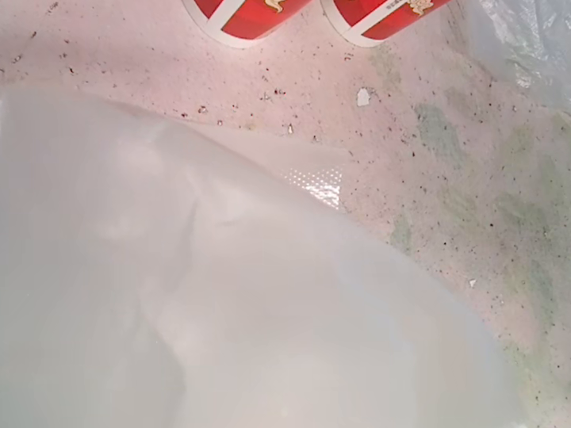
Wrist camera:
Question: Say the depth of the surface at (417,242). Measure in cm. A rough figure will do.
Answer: 34

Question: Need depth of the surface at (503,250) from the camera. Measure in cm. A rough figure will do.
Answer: 38

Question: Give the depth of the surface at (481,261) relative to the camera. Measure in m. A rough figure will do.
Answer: 0.37

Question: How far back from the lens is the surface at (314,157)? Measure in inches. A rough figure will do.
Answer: 12

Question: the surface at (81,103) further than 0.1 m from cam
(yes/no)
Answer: yes

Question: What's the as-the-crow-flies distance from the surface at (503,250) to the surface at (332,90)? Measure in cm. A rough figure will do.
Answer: 17

